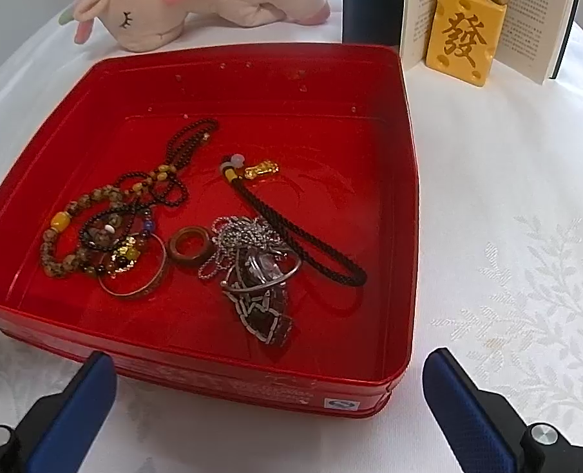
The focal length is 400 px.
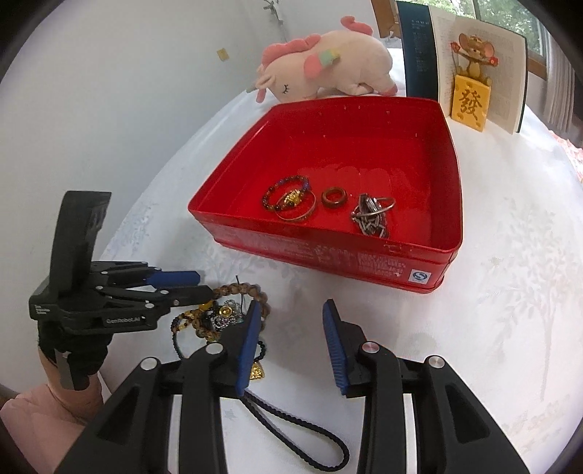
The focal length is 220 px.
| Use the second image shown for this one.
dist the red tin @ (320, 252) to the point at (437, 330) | 11 cm |
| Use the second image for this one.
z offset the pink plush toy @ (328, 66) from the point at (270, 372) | 14 cm |
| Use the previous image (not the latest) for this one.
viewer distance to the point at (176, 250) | 24 cm |
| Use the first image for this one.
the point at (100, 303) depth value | 23 cm |
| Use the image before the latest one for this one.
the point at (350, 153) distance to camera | 29 cm |
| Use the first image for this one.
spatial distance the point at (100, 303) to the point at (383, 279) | 17 cm |
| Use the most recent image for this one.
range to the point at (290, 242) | 18 cm |
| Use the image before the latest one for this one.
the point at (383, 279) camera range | 22 cm |
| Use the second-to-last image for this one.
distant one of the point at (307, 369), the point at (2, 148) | The point at (2, 148) |
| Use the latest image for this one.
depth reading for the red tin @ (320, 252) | 17 cm |
